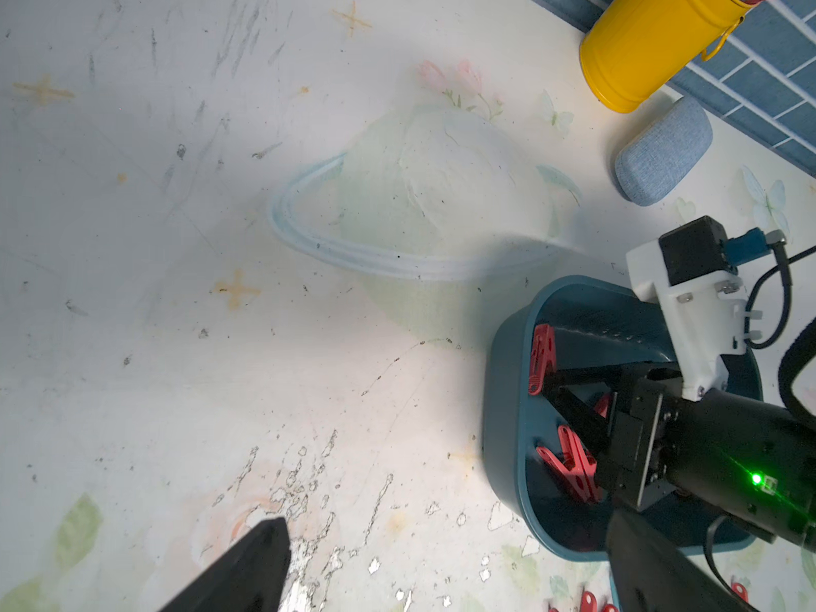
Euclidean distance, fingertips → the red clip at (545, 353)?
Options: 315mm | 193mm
193mm
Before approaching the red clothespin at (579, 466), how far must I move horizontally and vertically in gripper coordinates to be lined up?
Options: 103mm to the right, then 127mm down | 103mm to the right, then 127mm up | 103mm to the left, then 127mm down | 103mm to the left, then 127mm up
103mm to the right, then 127mm down
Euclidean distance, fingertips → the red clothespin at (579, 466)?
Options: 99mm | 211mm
211mm
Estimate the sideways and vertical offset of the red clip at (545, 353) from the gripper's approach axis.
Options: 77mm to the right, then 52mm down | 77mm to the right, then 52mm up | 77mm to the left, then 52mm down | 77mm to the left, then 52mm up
77mm to the right, then 52mm down
